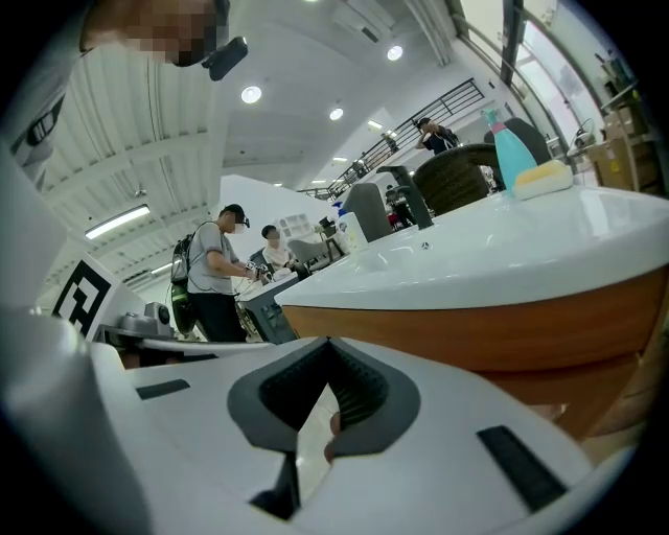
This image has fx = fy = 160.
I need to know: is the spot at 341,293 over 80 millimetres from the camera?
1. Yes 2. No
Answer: 1
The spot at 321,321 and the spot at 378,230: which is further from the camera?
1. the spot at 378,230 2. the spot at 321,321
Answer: 1
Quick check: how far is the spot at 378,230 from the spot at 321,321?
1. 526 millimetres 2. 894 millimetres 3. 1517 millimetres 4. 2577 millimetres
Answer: 2
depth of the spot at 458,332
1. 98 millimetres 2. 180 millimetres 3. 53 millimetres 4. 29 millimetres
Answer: 1
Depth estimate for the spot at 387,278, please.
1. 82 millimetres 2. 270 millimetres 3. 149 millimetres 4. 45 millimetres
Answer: 3
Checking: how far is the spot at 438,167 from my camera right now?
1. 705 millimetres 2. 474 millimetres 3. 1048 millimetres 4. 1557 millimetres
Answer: 2
